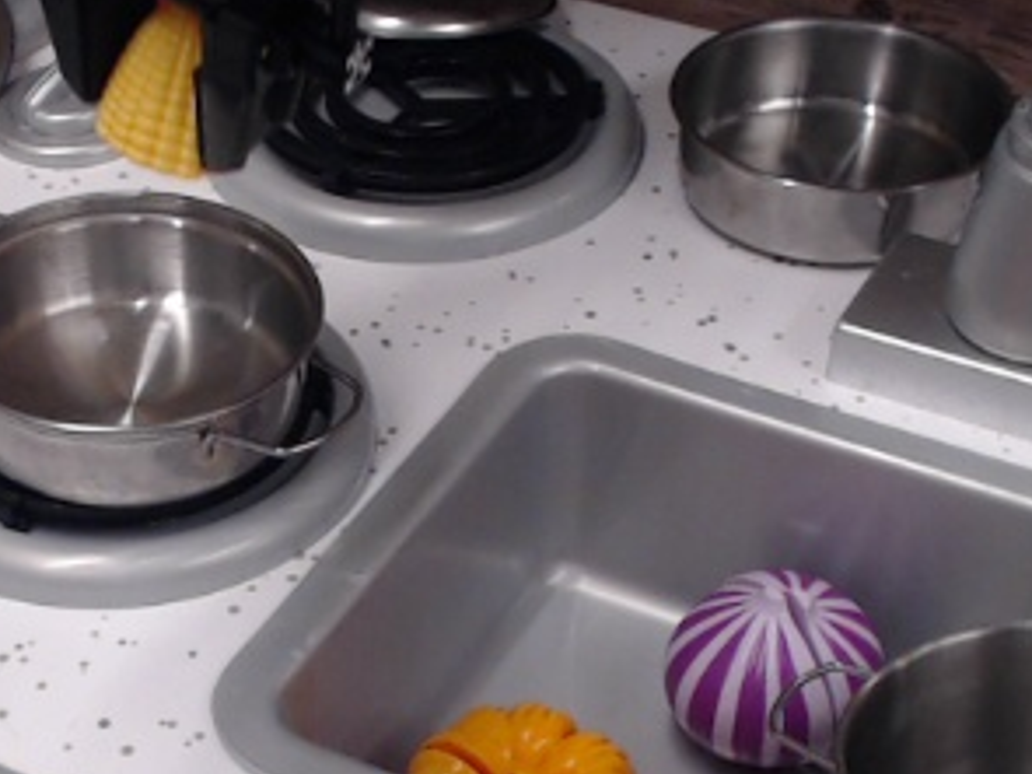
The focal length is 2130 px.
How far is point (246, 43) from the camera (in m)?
0.474
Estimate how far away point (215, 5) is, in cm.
48.6
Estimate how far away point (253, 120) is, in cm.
49.6
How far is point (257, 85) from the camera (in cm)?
48.4
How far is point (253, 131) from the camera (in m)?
0.500
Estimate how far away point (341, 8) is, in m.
0.466
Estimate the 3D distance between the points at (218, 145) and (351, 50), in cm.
4.9
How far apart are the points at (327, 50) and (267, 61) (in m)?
0.014
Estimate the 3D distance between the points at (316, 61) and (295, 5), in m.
0.013
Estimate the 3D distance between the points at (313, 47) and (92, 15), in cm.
6.6
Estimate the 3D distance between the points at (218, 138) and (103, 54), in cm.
4.3
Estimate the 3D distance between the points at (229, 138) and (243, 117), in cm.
1.1
